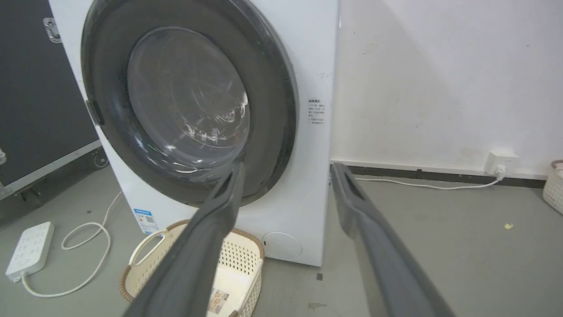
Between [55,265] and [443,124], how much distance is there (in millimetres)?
1494

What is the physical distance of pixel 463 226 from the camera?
0.742 meters

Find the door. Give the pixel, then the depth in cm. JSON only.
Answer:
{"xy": [274, 87], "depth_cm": 36.5}

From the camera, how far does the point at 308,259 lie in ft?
2.010

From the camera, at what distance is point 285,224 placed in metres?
0.563

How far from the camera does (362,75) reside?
2.790ft

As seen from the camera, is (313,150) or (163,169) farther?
(163,169)

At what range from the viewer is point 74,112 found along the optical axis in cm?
103.7

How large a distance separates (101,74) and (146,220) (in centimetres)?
46.6

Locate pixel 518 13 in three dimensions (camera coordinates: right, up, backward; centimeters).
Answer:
(77.0, 47.2, -64.9)

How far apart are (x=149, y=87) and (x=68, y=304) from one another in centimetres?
63.9

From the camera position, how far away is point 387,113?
891 millimetres

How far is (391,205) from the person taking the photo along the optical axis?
85.8 centimetres

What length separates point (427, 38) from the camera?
0.747m

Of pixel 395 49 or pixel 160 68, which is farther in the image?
pixel 395 49

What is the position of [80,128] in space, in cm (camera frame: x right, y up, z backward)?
(-102.1, 15.3, -107.5)

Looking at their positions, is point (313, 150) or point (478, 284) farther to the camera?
point (478, 284)

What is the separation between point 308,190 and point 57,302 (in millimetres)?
771
